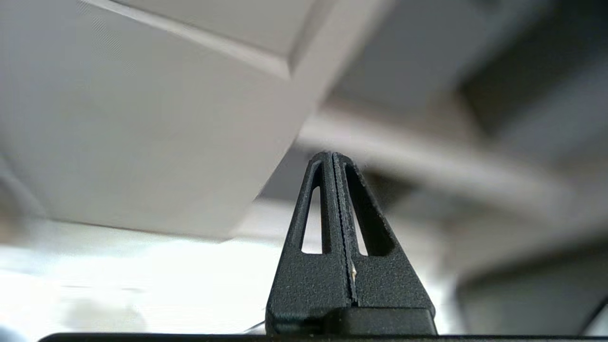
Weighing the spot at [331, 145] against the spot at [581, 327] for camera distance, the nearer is the spot at [331, 145].
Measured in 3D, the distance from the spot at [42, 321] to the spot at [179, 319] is 24 cm.
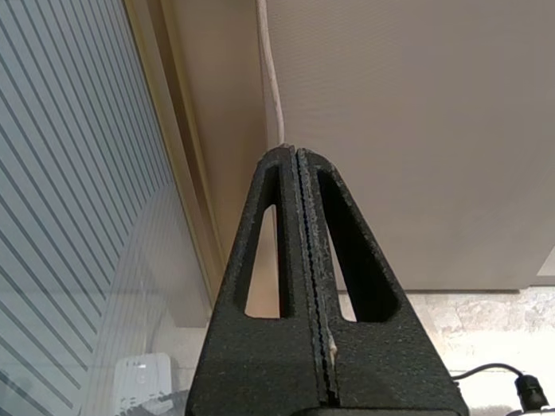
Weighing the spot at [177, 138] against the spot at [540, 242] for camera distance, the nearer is the spot at [177, 138].
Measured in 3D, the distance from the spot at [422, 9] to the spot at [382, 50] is 5 cm.
